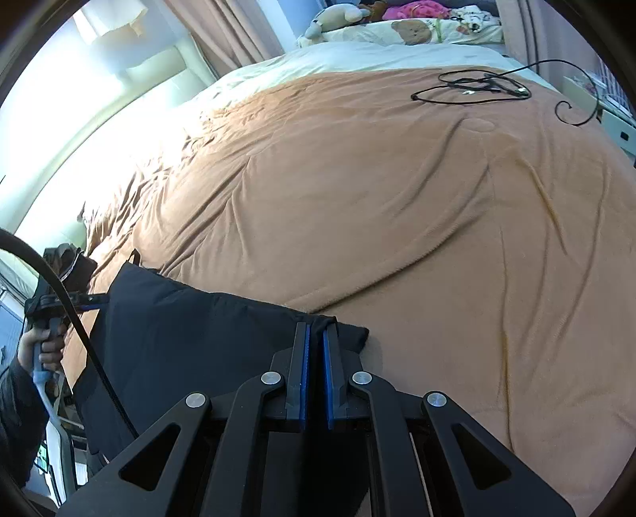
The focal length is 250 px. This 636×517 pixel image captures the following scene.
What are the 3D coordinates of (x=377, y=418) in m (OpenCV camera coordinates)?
(0.016, 0.040, 0.057)

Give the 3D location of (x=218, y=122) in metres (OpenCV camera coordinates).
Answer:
(-0.369, -0.547, 0.766)

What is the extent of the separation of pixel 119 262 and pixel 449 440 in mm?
776

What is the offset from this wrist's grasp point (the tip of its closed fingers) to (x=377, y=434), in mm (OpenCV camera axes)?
(14, 5, -78)

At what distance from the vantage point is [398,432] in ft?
0.168

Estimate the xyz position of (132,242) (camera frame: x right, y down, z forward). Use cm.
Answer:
(-51.9, -7.5, 56.0)

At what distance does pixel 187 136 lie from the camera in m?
0.746

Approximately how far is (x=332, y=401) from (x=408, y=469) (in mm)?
33

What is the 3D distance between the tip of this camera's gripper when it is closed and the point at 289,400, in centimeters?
6.2

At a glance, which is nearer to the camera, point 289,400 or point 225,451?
point 225,451

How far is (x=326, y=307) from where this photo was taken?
25.2cm

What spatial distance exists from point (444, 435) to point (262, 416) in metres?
0.050

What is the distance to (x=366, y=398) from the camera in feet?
0.224

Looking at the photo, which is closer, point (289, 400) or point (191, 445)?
point (191, 445)

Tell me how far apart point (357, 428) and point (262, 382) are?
0.108 feet

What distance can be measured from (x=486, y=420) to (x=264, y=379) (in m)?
0.183

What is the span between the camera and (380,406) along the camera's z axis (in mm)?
62

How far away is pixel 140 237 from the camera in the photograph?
55.9 centimetres

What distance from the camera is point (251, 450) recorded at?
0.046m

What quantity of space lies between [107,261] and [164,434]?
2.697ft

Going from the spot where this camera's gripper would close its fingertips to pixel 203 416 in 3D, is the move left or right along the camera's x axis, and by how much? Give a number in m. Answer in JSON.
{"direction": "left", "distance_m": 0.033}

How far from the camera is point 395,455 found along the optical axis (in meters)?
0.044

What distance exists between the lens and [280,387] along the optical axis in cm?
7.2
